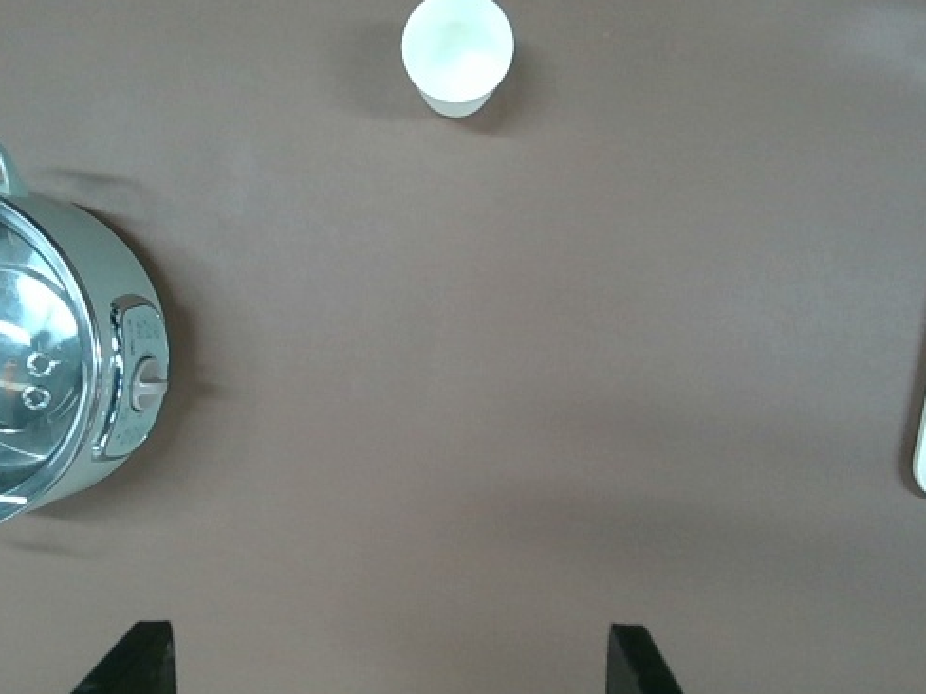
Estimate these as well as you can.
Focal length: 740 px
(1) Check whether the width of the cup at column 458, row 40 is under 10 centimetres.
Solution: yep
